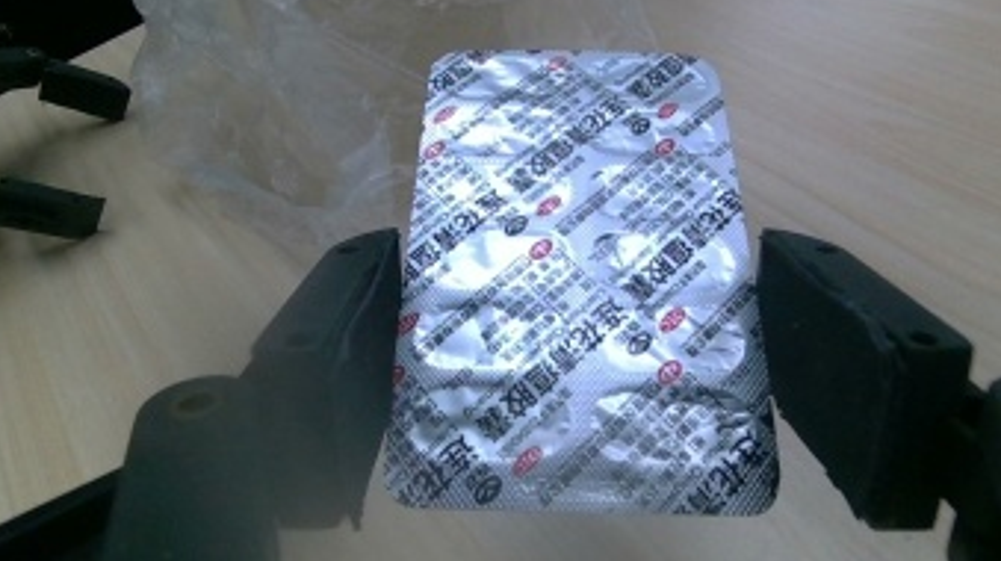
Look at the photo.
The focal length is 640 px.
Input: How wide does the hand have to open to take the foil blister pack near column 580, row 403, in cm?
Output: 4.9 cm
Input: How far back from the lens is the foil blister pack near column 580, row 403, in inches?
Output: 3.3 in
